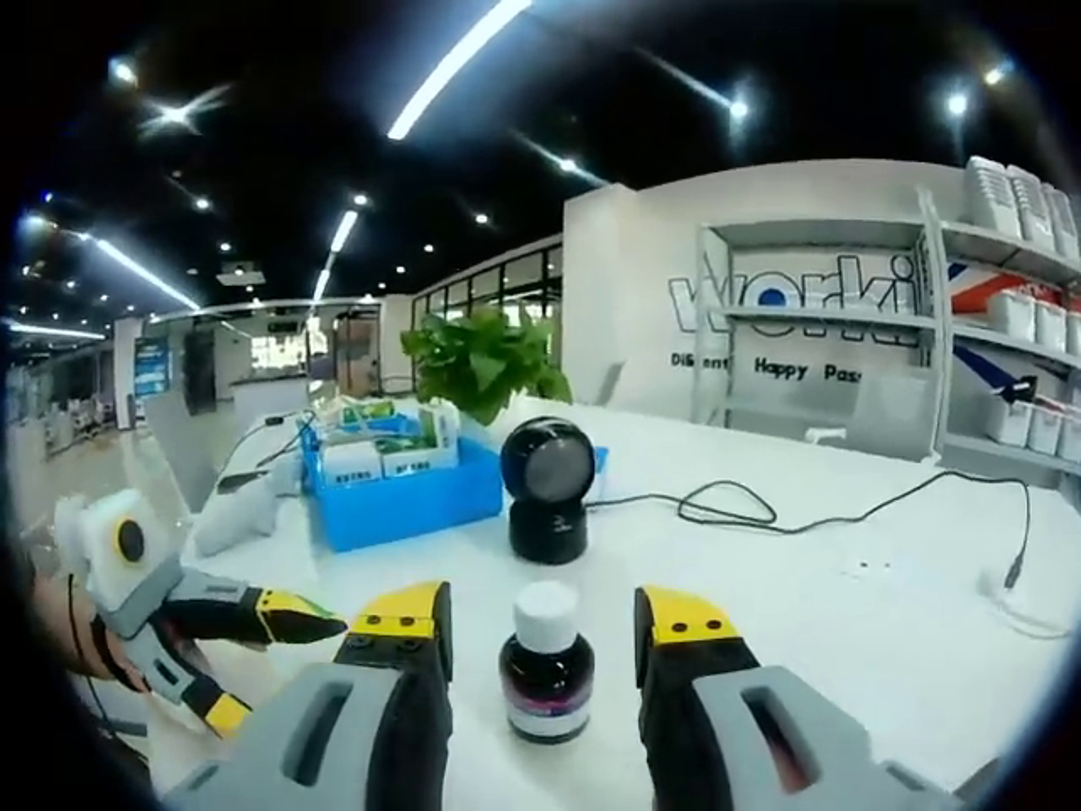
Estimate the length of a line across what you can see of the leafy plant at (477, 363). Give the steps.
Real span ≈ 27.6 cm
Endpoints: (417, 381), (547, 344)
Apparent span = √((547 − 417)² + (381 − 344)²) = 135 px
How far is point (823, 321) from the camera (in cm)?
181.4
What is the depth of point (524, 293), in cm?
481.9
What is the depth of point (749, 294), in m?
2.213
